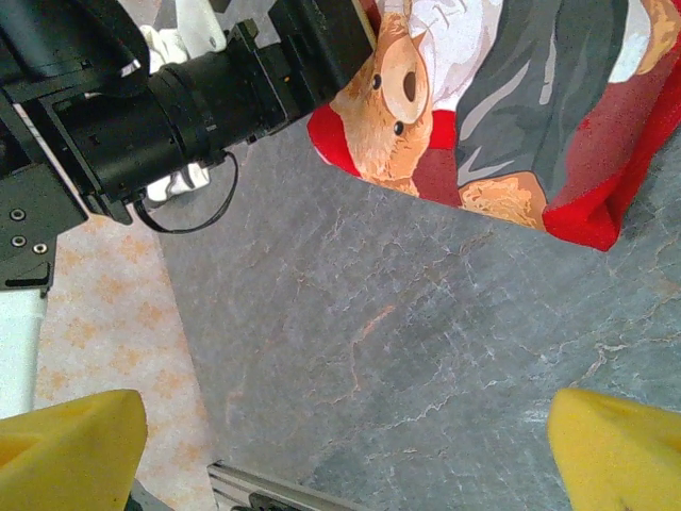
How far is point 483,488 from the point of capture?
0.302m

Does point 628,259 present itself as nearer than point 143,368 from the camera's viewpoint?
Yes

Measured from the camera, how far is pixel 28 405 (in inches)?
9.55

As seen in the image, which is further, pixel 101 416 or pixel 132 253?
pixel 132 253

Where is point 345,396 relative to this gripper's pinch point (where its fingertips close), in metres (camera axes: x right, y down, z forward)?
(0.000, 0.109, 0.321)

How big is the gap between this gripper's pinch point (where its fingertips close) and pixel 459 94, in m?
0.172

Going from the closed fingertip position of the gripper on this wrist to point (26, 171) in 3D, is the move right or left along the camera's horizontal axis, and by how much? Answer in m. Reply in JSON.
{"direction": "left", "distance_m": 0.142}

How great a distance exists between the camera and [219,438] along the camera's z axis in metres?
0.735

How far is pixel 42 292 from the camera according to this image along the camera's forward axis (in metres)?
0.217

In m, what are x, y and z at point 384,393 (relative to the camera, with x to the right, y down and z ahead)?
(0.035, 0.125, 0.367)

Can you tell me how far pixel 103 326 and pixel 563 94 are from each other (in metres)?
0.850

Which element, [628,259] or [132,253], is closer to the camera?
[628,259]

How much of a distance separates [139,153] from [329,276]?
220 mm

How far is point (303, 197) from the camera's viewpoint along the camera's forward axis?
411 mm

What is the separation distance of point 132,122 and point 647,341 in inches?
11.11

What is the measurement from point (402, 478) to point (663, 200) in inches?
11.96

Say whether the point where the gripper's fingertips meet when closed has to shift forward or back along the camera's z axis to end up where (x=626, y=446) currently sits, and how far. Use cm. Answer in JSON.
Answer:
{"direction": "back", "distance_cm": 2.4}

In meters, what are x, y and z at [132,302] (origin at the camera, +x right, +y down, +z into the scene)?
(-0.424, 0.102, 0.826)

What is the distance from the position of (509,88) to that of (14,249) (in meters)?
0.243

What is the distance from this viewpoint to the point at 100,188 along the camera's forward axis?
0.669 ft

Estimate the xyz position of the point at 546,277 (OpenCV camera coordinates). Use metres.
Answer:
(0.117, 0.015, 0.240)

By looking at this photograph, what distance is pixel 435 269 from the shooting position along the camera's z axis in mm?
300

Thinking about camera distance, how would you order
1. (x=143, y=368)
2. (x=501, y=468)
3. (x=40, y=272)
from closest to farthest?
1. (x=40, y=272)
2. (x=501, y=468)
3. (x=143, y=368)

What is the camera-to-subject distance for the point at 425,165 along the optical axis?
235 mm

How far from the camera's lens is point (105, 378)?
76.6 centimetres

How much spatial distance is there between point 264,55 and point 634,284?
22.9cm

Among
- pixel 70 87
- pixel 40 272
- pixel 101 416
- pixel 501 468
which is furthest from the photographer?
pixel 501 468
